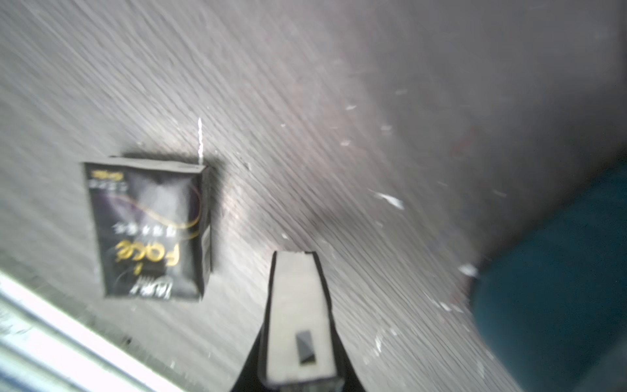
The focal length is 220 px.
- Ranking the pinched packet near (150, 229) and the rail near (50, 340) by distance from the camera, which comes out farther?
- The rail
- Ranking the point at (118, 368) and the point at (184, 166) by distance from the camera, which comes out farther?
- The point at (118, 368)
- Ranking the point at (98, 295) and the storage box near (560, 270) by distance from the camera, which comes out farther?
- The point at (98, 295)
